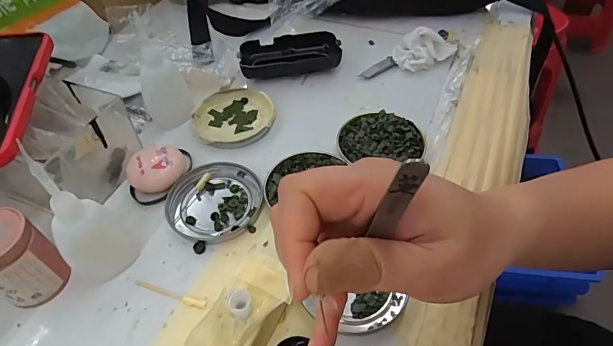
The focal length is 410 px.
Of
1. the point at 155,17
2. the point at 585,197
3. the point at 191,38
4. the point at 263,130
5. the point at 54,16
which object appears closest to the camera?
the point at 585,197

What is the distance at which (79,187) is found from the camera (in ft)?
1.17

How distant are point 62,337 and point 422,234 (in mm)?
258

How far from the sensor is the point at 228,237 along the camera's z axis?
32.7 centimetres

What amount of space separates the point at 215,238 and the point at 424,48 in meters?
0.30

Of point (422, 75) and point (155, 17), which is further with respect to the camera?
point (155, 17)

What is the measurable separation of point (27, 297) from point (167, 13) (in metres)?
0.42

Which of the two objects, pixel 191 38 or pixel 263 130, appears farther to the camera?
pixel 191 38

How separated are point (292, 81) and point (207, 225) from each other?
19.8 centimetres

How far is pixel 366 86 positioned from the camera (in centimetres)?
44.4

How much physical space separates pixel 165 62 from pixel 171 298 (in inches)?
8.31

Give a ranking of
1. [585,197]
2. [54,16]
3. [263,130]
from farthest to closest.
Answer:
[54,16]
[263,130]
[585,197]

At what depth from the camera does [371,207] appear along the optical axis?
16.6 centimetres

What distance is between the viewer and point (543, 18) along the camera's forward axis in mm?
533

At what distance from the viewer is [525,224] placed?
0.21 meters

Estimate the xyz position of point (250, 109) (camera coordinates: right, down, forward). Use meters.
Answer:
(-0.059, -0.067, 0.430)

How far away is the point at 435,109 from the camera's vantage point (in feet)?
1.37

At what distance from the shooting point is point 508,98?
16.58 inches

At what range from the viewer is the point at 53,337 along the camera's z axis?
0.926 ft

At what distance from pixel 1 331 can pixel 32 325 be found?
0.02 meters

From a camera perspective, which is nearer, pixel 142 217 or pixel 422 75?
pixel 142 217

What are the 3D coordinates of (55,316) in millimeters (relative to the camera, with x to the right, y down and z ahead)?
(-178, 101, 291)

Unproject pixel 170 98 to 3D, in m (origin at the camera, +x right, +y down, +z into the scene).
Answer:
(-0.136, -0.075, 0.412)
